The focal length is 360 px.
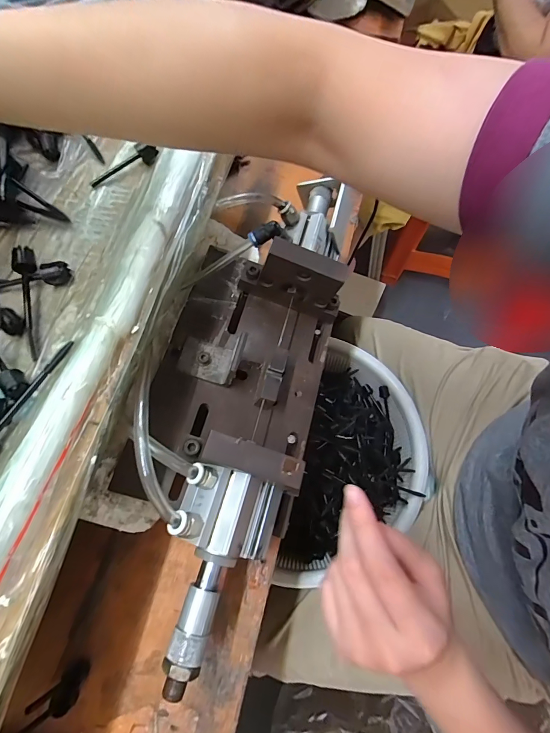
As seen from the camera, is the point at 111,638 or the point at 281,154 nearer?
the point at 281,154

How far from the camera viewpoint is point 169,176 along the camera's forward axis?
28.0 cm

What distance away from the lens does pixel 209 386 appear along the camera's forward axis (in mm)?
320

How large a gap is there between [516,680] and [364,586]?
346 millimetres

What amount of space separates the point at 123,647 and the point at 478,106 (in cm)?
42.0

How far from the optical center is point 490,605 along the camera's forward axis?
373mm

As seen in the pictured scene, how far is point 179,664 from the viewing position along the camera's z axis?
0.219m

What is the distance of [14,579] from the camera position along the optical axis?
181 mm

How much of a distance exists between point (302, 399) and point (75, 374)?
0.644ft

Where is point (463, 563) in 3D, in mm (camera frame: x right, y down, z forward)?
(216, 226, 407)

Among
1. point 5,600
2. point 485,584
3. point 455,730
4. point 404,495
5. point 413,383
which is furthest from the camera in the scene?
point 413,383

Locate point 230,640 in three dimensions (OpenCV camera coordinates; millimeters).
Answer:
(-36, 217, 282)

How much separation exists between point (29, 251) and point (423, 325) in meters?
0.997

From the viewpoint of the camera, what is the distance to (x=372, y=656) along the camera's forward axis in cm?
19.7

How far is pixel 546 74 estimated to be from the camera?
5.83 inches

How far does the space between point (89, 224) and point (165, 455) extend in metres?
0.196

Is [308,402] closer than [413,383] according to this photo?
Yes

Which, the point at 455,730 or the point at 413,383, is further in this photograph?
the point at 413,383

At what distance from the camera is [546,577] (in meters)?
0.238

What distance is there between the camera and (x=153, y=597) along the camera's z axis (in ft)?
0.971

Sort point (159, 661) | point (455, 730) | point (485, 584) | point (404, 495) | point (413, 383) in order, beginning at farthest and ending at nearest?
point (413, 383) > point (404, 495) > point (485, 584) > point (159, 661) > point (455, 730)

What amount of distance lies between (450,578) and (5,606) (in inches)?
17.70

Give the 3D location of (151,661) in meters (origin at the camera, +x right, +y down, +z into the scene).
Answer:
(-0.096, 0.231, 0.279)
